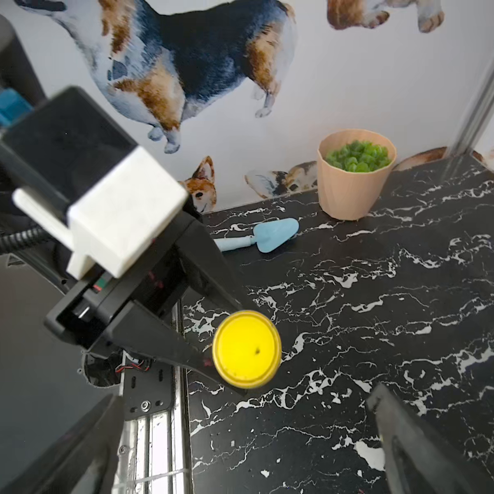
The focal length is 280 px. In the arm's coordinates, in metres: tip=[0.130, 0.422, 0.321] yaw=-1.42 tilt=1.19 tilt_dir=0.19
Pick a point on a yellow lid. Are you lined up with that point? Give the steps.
Yellow lid: at (247, 342)
Going straight down, the gripper lands at: (273, 483)
Error right in the picture ≈ -0.004 m
Error up in the picture ≈ 0.031 m
Picture right, in the arm's axes = (cos(yaw), sin(yaw)) = (cos(-1.42), sin(-1.42)) = (0.150, -0.989)
Picture up, in the arm's axes = (-sin(yaw), cos(yaw)) = (0.989, 0.150)
Move = error right · picture right + error up · picture up = -0.004 · (0.150, -0.989) + 0.031 · (0.989, 0.150) = (0.030, 0.009) m
New position = tip + move = (0.130, 0.422) + (0.030, 0.009) = (0.160, 0.431) m
Length of the move = √(0.030² + 0.009²) = 0.031 m
Lined up (within 0.02 m)? 0.031 ≥ 0.02, so no
